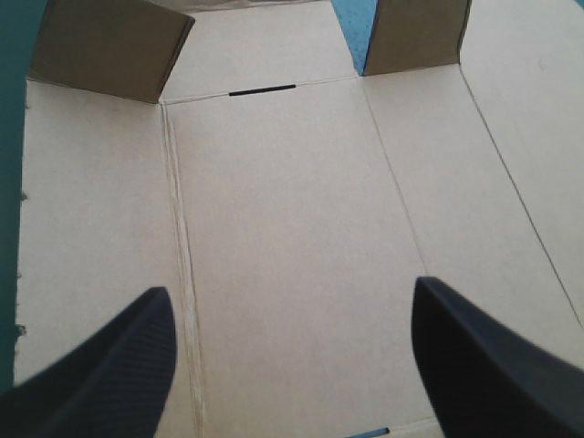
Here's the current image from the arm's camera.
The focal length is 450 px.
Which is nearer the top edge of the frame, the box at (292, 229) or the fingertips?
The box at (292, 229).
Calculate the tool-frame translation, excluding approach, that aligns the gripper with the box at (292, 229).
Right by 0.3 cm; down by 7.6 cm.
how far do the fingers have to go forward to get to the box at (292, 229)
~21.7 cm.
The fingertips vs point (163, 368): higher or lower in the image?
Higher.
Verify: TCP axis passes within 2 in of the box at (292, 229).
No.
